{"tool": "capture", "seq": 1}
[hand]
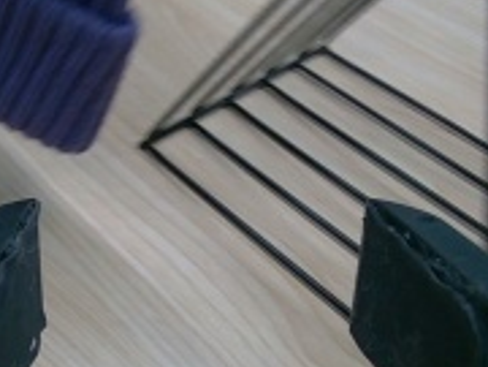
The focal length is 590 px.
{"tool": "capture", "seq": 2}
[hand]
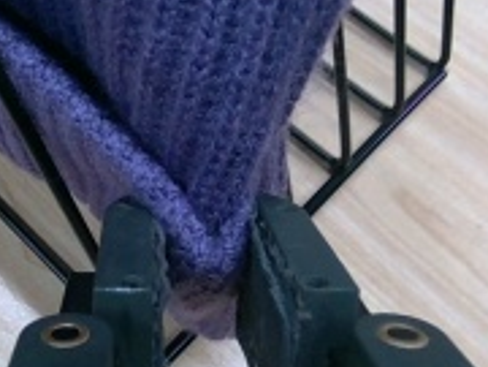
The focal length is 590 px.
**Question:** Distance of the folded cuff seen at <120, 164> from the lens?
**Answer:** 8.2 cm

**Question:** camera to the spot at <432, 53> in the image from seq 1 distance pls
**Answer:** 42.6 cm

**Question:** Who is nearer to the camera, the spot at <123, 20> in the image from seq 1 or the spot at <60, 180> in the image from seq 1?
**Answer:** the spot at <123, 20> in the image from seq 1

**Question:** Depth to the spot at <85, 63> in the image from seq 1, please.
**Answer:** 19.2 cm

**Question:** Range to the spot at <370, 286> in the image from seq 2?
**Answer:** 19.7 cm

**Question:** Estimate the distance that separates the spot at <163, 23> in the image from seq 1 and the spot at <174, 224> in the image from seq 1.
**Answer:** 17.4 cm

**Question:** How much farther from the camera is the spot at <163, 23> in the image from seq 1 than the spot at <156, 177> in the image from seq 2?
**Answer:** 30.9 cm

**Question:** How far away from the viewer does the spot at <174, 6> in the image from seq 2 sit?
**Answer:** 6.6 cm

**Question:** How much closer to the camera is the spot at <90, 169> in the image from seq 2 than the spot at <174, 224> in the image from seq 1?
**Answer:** 18.2 cm

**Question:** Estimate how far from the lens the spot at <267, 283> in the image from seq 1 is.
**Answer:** 26.0 cm

